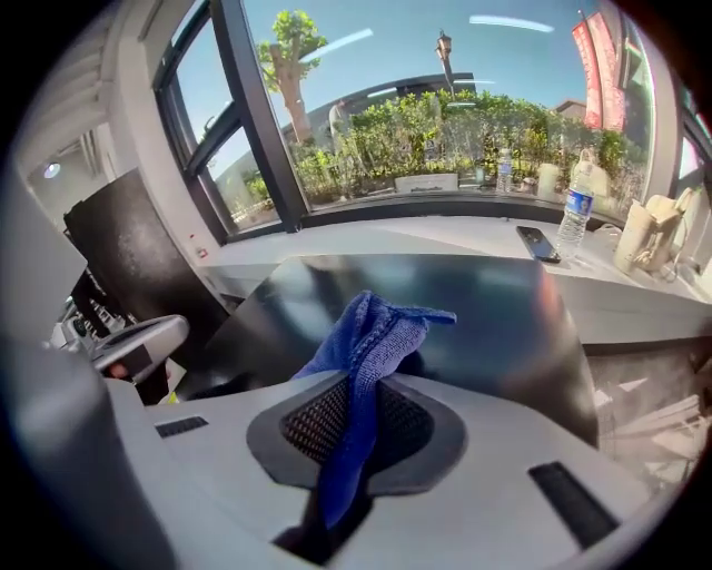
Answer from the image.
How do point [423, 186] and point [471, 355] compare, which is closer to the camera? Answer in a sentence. In the comparison between point [423, 186] and point [471, 355], the closer to the camera is point [471, 355].
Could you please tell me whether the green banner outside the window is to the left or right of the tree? The banner outside is red rather than green, and it is to the right of the tree.
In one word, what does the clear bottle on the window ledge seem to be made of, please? Plastic
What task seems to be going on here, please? Handling a cloth, perhaps to wipe the table
